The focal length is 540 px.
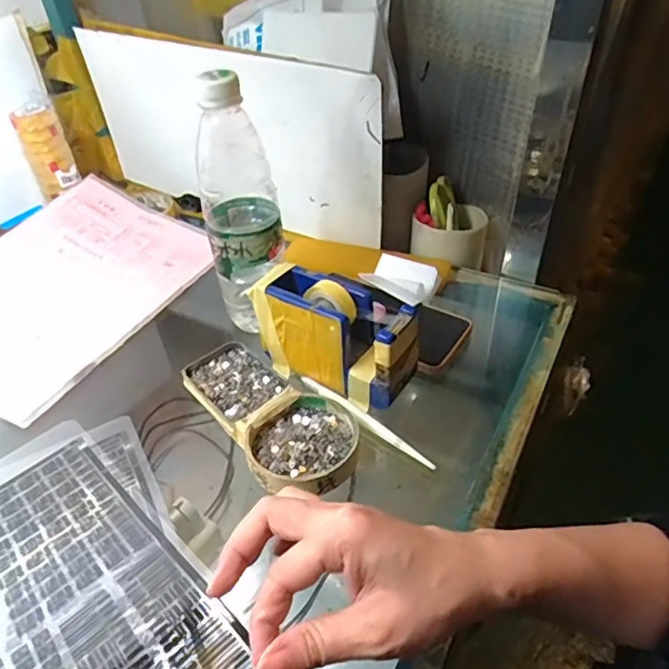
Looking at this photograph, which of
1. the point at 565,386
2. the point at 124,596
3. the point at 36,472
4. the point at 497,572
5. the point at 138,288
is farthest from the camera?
the point at 138,288

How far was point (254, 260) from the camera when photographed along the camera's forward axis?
0.47 metres

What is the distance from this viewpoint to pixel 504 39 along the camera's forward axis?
1.695ft

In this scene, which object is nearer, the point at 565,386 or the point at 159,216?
the point at 565,386

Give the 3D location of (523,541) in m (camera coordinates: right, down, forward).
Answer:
(0.099, 0.109, 0.282)

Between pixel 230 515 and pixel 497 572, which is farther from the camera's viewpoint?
pixel 230 515

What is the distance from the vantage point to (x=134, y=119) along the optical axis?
0.70 m

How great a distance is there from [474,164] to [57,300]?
481 millimetres

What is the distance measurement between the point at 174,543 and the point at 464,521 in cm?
19.1

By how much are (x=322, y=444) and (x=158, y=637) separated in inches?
6.69

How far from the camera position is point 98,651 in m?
0.27

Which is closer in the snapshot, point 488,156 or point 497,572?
point 497,572

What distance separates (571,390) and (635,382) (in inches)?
51.04

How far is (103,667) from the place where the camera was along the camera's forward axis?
0.27m

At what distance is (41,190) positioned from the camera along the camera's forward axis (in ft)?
2.21

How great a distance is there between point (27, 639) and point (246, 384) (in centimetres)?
22.6

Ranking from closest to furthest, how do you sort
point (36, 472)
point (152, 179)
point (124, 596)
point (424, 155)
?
point (124, 596) < point (36, 472) < point (424, 155) < point (152, 179)

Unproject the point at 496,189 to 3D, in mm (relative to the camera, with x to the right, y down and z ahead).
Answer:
(184, -165, 612)

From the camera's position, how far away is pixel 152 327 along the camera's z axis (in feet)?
3.29

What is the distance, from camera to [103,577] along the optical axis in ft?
1.04

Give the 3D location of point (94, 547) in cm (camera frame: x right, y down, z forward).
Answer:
(-15.2, 13.4, 34.0)

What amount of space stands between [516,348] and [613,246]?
0.67 metres

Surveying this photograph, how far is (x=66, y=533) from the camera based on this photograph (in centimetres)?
35.7
